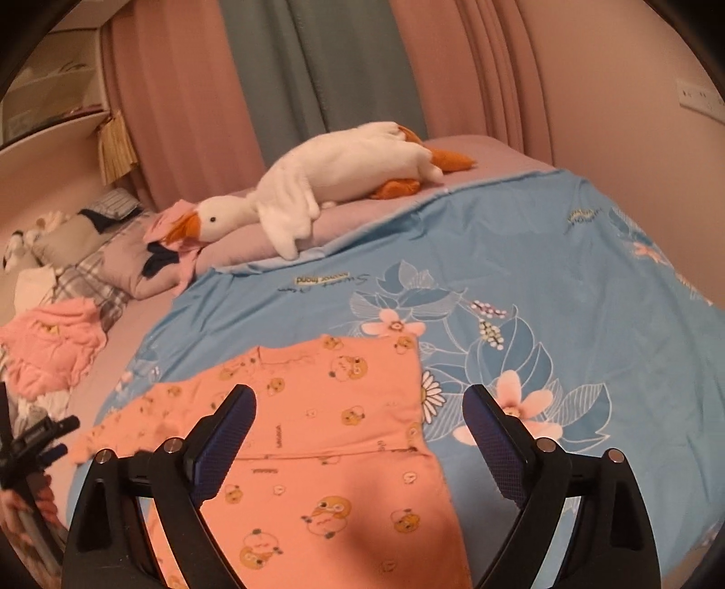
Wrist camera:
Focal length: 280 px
Prompt: Which object lies further away from the lens, the point at 559,142 or the point at 406,436?
Response: the point at 559,142

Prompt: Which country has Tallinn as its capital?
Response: Estonia

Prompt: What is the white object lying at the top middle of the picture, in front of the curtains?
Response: It is a plush goose toy with an orange beak and orange feet.

Prompt: distance between the orange beak at 192,226 and the point at 529,395? A rough figure will do.
Response: around 860 mm

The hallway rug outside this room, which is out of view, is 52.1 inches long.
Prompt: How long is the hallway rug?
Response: The hallway rug is 52.1 inches long.

Prompt: For this photo, is the point at 578,215 or the orange beak at 192,226 closer to the camera?
Response: the point at 578,215

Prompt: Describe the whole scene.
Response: This is a bedroom with a bed covered by a blue floral sheet, and a large stuffed bird lies across the far end. An orange long-sleeved top with a cartoon print is spread out in front of the black gripper. Pink and grey-green curtains hang behind the bed, and cushions and clothes are piled on the left.

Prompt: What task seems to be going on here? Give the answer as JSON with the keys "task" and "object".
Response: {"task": "folding clothes", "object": "orange long-sleeved top"}

Prompt: The point at 392,398 closer than 200 mm to the lens? Yes or no?
Response: no

